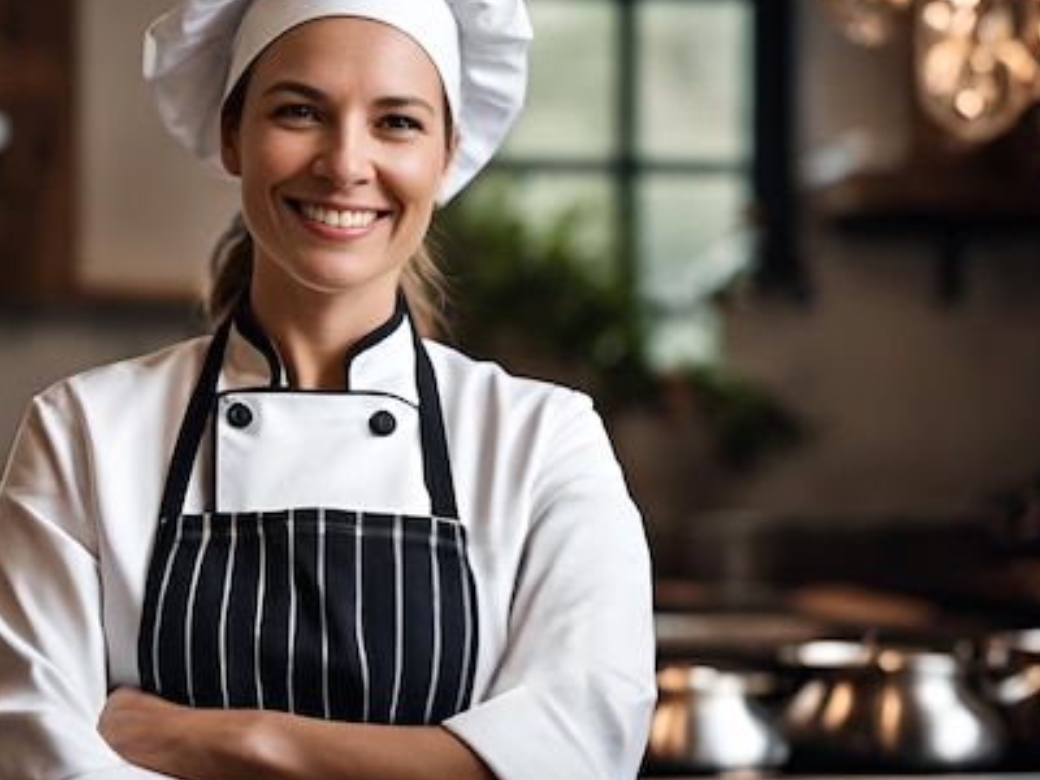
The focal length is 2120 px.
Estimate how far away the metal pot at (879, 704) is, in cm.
220.9
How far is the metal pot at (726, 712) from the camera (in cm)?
217.8
